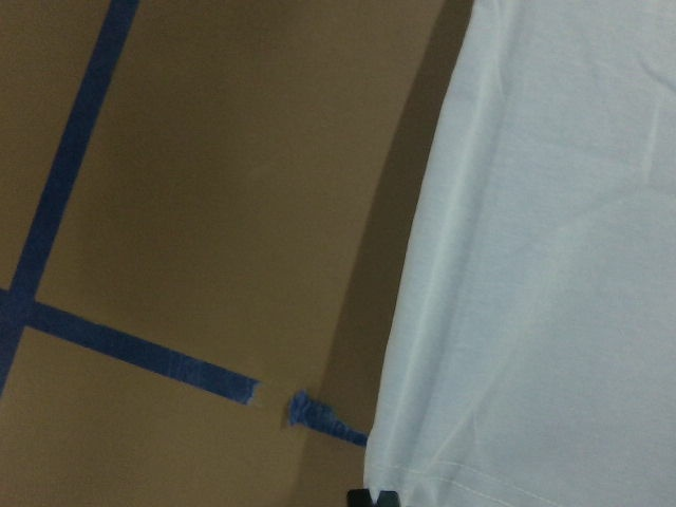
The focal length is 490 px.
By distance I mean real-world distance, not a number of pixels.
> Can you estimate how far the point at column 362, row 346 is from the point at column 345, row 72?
Around 0.100m.
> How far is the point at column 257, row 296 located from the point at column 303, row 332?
Around 0.021m.
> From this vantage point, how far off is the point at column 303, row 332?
Around 0.179m.
